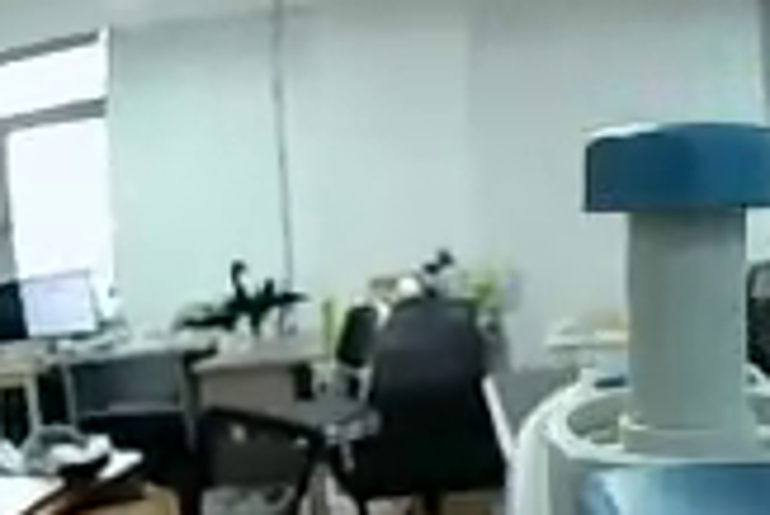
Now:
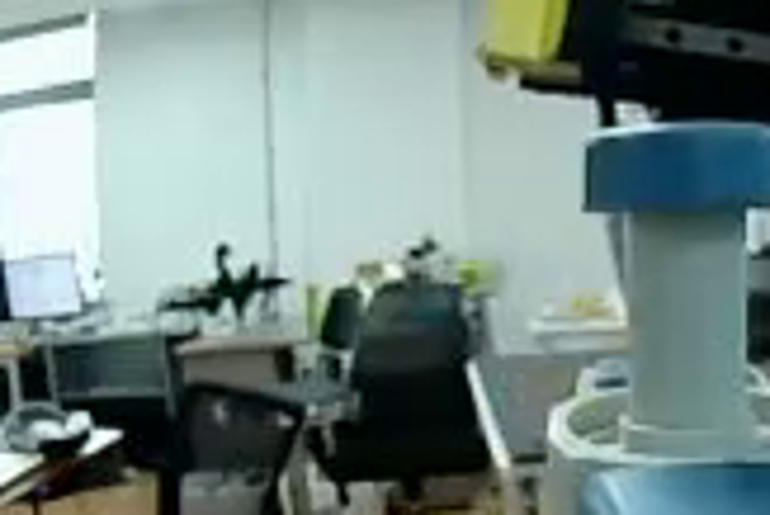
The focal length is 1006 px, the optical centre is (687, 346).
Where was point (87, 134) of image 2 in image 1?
[100, 152]
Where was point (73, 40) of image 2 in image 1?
[84, 59]
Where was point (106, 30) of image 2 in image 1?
[116, 49]
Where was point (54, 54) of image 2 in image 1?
[65, 73]
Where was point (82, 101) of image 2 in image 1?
[94, 119]
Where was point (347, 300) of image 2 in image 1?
[363, 317]
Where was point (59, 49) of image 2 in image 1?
[70, 68]
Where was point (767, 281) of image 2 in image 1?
out of view
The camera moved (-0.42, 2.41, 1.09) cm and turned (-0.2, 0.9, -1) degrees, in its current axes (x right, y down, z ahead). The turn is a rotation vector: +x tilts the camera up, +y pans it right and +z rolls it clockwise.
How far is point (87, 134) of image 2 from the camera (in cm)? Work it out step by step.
Match in image 1: (100, 152)
Lens distortion: too large to triangulate
Depth: about 483.1 cm
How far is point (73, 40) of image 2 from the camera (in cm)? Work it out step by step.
Match in image 1: (84, 59)
Lens distortion: too large to triangulate
Depth: about 474.4 cm
